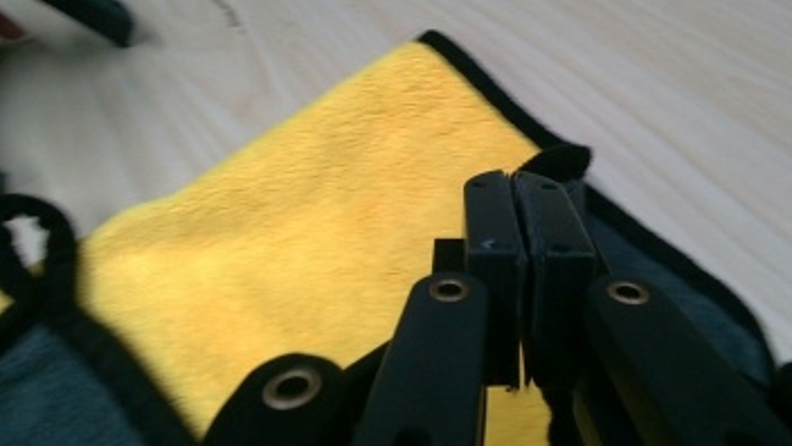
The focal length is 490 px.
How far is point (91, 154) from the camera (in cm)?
21.4
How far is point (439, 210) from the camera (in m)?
0.18
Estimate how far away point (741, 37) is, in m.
0.23
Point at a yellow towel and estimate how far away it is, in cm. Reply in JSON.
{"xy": [264, 266], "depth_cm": 16.7}
